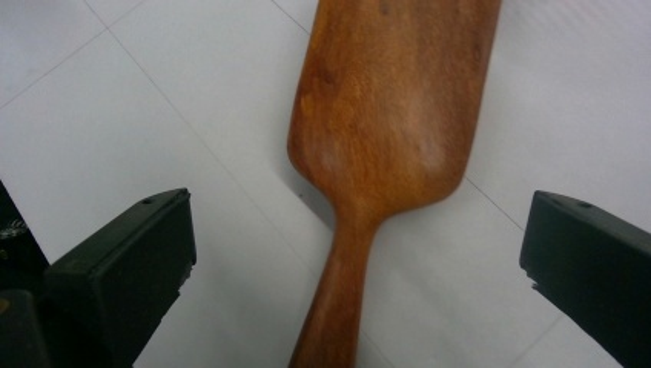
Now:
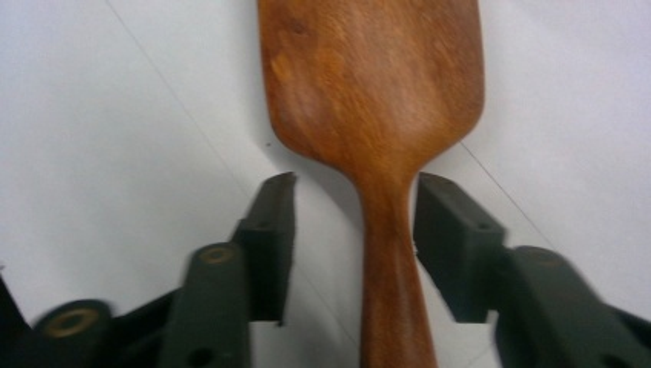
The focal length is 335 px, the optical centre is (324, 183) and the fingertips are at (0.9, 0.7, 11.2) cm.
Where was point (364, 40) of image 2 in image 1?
[374, 103]
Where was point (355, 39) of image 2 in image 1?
[367, 99]
